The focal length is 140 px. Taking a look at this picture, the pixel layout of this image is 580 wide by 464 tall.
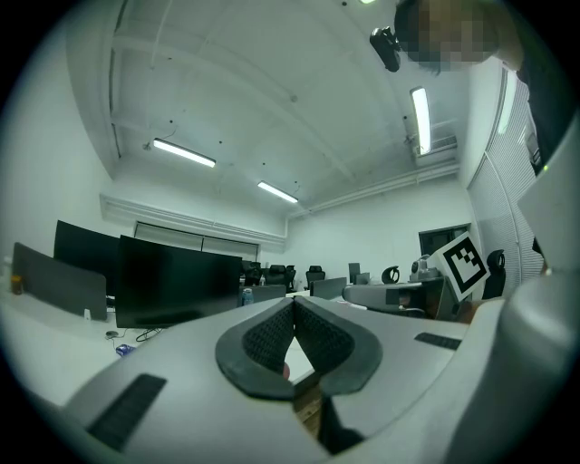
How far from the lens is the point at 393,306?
122 millimetres

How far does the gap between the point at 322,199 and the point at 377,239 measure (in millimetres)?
1987

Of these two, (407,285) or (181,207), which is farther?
(181,207)

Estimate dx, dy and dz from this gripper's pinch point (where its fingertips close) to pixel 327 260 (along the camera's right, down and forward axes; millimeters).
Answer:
(1038, 766, 3582)

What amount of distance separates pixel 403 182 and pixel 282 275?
341.2cm

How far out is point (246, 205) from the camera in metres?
3.980

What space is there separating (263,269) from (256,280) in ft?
1.454

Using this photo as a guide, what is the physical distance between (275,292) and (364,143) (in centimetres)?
309.9

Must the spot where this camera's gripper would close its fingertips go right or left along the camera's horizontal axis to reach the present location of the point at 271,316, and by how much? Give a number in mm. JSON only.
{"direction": "left", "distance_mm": 19}

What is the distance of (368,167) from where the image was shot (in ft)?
9.573

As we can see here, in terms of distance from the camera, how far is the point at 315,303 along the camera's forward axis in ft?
0.306

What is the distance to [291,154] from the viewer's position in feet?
9.171

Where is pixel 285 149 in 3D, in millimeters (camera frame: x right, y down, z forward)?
(-105, -1735, 2679)

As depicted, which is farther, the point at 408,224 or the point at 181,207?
the point at 181,207

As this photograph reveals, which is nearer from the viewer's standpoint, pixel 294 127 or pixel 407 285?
pixel 407 285

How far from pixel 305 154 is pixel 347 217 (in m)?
1.942

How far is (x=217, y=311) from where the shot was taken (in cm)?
63.2

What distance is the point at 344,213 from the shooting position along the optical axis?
3.599 metres

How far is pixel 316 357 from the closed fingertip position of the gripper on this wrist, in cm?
5.1

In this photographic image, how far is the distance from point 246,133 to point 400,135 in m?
3.056

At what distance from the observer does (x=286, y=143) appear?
8.295ft

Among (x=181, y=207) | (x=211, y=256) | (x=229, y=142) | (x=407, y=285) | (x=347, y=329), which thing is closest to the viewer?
(x=347, y=329)

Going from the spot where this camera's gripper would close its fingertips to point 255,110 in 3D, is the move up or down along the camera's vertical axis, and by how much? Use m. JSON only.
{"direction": "up", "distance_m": 2.091}

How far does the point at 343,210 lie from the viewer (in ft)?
11.922

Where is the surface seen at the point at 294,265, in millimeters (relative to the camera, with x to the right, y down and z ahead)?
(166, 1118, 4428)

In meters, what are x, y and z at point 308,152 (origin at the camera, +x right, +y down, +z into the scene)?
(0.406, -1.711, 2.739)

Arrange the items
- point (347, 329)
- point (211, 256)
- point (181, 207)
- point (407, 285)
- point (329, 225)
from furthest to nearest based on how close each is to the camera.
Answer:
point (329, 225) > point (181, 207) > point (211, 256) > point (407, 285) > point (347, 329)
